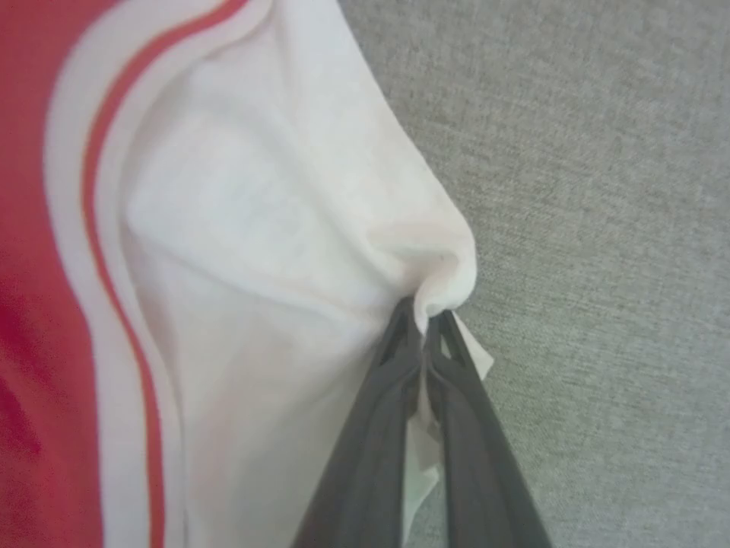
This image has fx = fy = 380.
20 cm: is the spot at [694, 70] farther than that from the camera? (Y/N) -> N
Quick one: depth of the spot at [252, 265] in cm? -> Approximately 8.9 cm
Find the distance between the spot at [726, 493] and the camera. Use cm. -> Approximately 10.3 cm
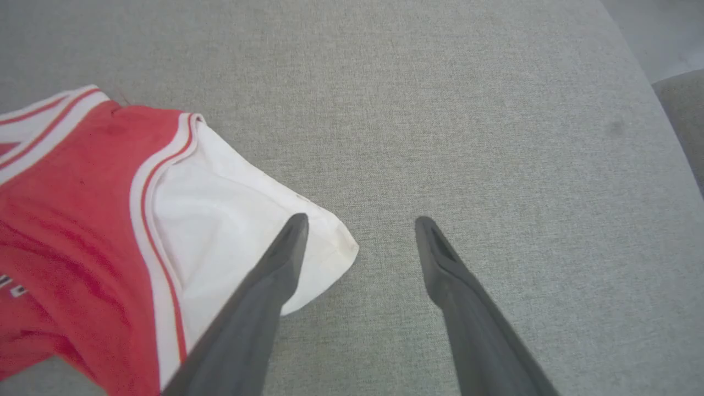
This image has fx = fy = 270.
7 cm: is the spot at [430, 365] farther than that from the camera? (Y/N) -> Y
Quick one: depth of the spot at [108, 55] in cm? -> Approximately 19.1 cm
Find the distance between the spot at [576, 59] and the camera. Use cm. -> Approximately 22.6 cm
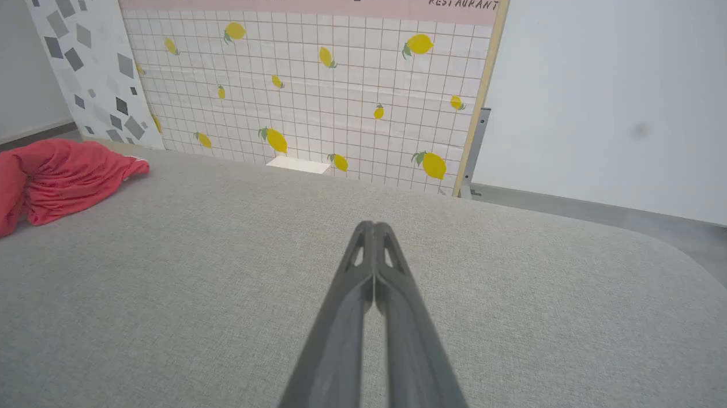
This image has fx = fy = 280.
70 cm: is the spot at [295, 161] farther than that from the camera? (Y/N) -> Y
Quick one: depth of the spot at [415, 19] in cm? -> Approximately 76.3 cm
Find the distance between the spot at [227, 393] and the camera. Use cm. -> Approximately 21.2 cm
